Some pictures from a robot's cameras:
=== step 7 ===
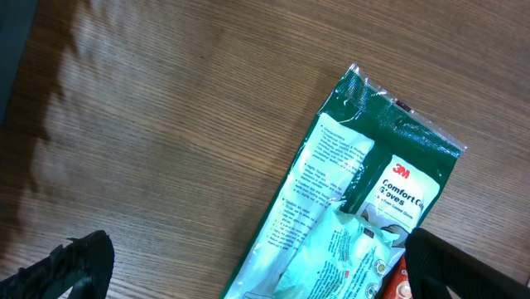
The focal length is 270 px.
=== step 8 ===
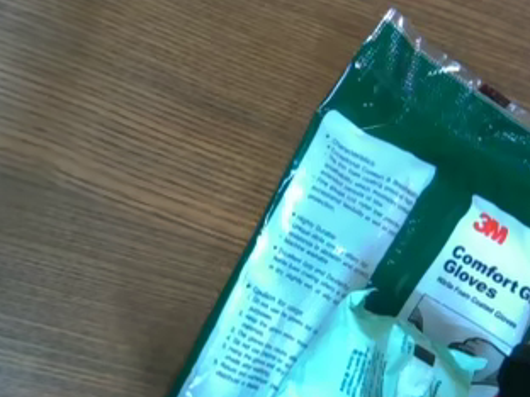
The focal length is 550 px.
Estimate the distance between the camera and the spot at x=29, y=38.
0.210 m
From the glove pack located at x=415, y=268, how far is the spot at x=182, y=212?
0.100 m
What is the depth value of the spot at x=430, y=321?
0.242 m
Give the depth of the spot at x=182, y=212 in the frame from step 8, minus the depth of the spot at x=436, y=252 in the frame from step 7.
0.152 m
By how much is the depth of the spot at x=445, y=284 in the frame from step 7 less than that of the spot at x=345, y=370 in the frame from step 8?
0.135 m
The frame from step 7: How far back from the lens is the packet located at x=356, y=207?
0.231 m
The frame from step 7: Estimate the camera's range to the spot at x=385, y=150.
0.230 m
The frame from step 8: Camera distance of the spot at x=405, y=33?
0.232 m
